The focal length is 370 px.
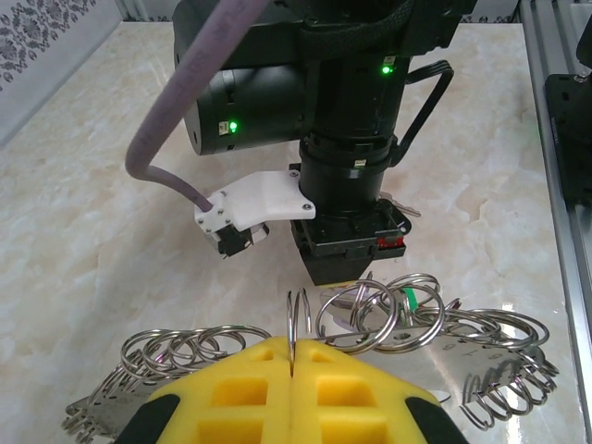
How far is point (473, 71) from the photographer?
19.12 inches

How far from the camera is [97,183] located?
0.457m

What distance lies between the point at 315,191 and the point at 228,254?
7.5cm

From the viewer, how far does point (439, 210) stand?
36.8 cm

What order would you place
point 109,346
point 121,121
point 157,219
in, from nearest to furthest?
point 109,346
point 157,219
point 121,121

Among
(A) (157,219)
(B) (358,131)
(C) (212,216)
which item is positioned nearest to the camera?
(B) (358,131)

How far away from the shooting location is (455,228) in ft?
1.160

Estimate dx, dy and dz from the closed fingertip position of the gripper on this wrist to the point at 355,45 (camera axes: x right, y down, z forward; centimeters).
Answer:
(2.8, -11.4, 6.6)

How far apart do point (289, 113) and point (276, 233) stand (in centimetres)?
21.2

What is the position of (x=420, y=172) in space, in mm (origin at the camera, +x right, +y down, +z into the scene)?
(144, -58, 399)

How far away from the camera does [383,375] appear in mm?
72

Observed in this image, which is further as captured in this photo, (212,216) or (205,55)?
(212,216)

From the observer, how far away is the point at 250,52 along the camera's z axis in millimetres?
155

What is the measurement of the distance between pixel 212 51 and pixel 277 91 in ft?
0.222

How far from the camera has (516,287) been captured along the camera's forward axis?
31.3cm

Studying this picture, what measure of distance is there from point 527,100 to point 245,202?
0.403 meters

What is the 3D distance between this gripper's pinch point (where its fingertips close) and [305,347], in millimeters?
11

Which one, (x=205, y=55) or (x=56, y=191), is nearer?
(x=205, y=55)

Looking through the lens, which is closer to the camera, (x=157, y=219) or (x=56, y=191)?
(x=157, y=219)

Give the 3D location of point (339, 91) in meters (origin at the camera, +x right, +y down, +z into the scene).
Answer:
(0.025, -0.067, 0.181)

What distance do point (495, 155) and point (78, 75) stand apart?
65.3 centimetres

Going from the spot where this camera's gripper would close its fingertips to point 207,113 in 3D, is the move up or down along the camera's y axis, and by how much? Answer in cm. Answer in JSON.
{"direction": "up", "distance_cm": 8.4}

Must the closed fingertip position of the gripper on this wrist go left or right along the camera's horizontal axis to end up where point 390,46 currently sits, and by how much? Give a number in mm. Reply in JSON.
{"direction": "right", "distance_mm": 46}

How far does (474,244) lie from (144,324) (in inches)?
12.56

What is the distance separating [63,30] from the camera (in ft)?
2.081

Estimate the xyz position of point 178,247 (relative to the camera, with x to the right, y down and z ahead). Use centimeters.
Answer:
(-11.7, 2.4, 38.4)

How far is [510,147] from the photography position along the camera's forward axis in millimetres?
402
